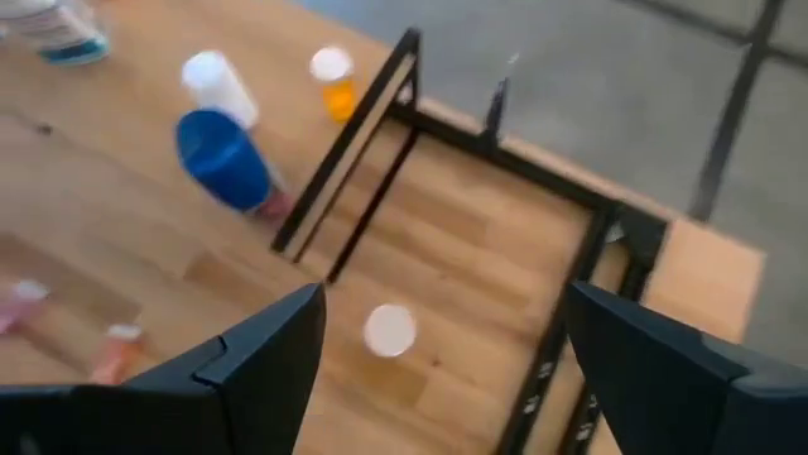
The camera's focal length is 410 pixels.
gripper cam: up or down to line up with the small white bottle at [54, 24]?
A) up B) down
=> A
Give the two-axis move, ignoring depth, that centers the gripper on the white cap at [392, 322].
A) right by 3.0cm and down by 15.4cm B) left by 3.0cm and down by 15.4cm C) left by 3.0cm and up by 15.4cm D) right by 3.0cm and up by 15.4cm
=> B
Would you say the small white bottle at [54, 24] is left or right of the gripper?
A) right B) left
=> B
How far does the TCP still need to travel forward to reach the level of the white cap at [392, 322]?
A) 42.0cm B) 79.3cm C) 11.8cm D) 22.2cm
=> D
